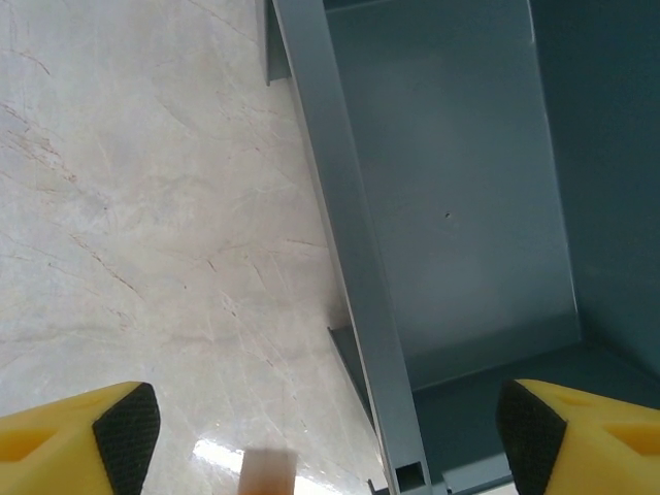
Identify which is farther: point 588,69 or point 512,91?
point 512,91

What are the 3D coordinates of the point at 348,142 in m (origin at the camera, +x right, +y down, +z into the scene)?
(0.006, -0.024, 0.093)

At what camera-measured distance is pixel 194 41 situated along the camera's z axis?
0.630ft

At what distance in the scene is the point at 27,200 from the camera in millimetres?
191

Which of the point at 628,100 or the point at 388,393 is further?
the point at 628,100

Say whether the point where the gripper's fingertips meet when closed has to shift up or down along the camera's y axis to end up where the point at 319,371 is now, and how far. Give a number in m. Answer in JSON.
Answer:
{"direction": "down", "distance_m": 0.031}

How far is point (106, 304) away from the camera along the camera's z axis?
0.657ft

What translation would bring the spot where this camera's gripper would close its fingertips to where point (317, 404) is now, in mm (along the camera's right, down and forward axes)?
(-5, 50, 127)

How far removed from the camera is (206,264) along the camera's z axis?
0.670ft

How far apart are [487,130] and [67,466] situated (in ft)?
0.72

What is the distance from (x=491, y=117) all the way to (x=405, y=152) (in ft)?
0.16

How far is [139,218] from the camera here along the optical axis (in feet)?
0.65

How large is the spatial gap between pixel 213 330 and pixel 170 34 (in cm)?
14.6

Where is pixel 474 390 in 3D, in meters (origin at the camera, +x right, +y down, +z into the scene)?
(0.079, 0.074, 0.212)

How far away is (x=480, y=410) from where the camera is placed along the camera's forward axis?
0.20 m

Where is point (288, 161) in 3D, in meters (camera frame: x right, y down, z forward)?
(-0.018, -0.044, 0.204)

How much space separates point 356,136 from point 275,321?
10.4cm

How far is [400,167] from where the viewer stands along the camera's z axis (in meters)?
0.21

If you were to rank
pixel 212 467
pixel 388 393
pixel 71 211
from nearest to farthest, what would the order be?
pixel 388 393 < pixel 71 211 < pixel 212 467

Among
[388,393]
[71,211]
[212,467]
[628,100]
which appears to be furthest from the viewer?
[212,467]

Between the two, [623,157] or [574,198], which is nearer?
[623,157]

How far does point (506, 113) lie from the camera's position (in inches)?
8.37

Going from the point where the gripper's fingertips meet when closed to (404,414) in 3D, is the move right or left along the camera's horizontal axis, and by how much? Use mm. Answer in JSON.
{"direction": "right", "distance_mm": 20}

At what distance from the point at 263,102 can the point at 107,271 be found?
0.11 m

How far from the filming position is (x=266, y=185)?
0.668ft

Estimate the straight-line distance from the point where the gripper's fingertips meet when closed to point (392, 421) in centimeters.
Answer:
2.1

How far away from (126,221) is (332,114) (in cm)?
14.5
